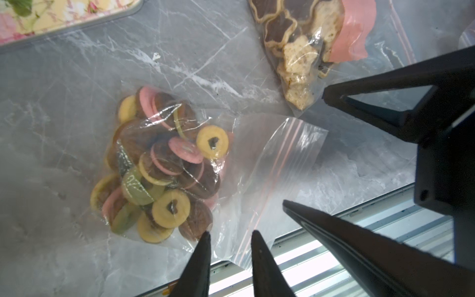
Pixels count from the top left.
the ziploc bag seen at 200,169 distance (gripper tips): 0.057 meters
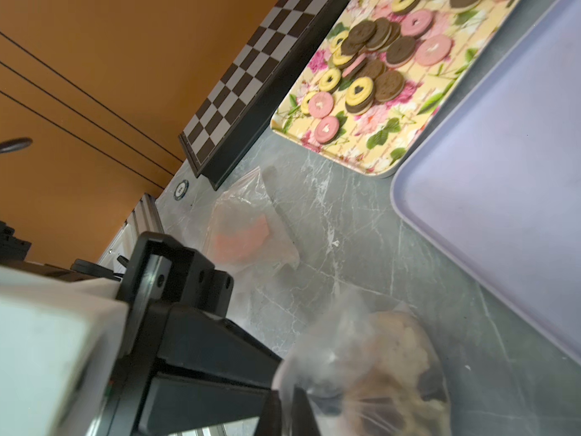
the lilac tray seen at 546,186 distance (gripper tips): 0.212 meters
